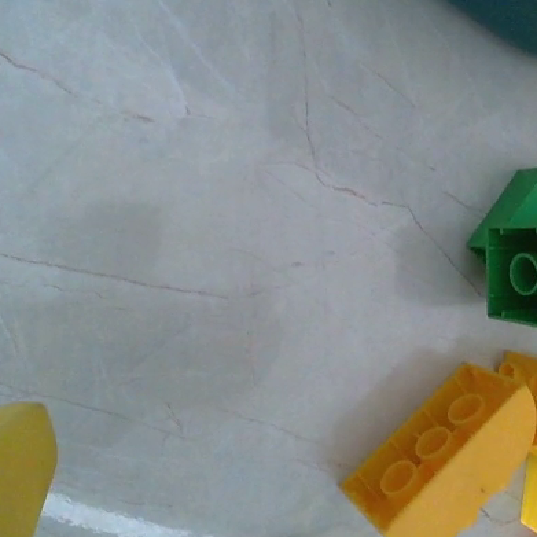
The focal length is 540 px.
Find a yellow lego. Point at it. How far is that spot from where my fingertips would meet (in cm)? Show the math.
Where the fingertips would meet: at (297, 431), depth ≈ 9.3 cm
Yellow lego: at (425, 486), depth ≈ 15.6 cm
Forward = object depth - fingertip depth = 15.6 - 9.3 = 6.3 cm
Right of the fingertips ≈ 3.8 cm
Down from the fingertips ≈ 4.0 cm
Total distance = sqrt(forward^2 + right^2 + down^2) = sqrt(6.3^2 + 3.8^2 + 4.0^2) = 8.4 cm
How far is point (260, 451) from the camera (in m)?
0.172
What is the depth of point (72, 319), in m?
0.155
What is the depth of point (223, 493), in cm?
16.8
